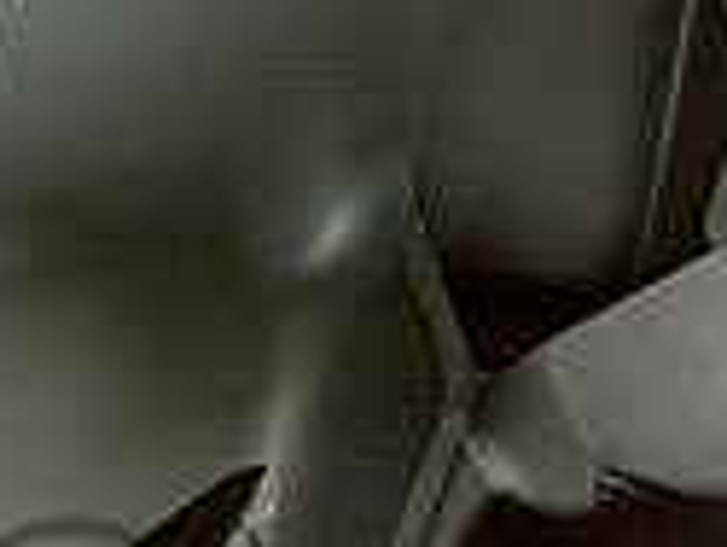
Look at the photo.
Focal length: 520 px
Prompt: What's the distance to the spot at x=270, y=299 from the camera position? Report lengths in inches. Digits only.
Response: 6.2

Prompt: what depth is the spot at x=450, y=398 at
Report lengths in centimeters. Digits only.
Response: 14.9

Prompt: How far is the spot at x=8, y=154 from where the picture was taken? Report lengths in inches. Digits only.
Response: 4.6

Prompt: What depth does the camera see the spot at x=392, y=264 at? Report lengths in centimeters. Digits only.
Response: 16.3

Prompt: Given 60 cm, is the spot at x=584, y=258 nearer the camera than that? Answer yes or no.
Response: yes

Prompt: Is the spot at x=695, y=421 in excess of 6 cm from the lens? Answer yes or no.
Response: yes

